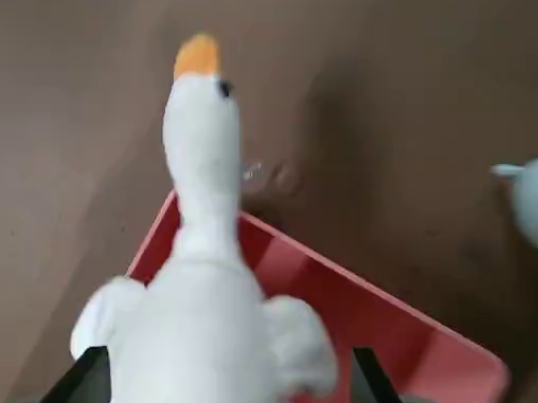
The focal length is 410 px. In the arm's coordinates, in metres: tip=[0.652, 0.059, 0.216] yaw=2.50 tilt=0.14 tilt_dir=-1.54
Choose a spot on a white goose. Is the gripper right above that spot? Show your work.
White goose: pixel (196, 323)
Spot straight below the gripper: (247, 315)
Offset right in the picture ~ -0.024 m
Offset up in the picture ~ -0.002 m
Picture right, in the arm's axes = (cos(yaw), sin(yaw)) = (cos(2.50), sin(2.50)) = (-0.801, 0.598)
Picture up, in the arm's axes = (-sin(yaw), cos(yaw)) = (-0.598, -0.801)
Move = offset right * picture right + offset up * picture up = -0.024 * (-0.801, 0.598) + (-0.002) * (-0.598, -0.801) = (0.020, -0.013) m
Goal = tip + move = (0.652, 0.059) + (0.020, -0.013) = (0.672, 0.046) m
Distance to move = sqrt(0.020**2 + (-0.013)**2) = 0.024 m
Lined up (within 0.02 m)? 0.024 >= 0.02, so no
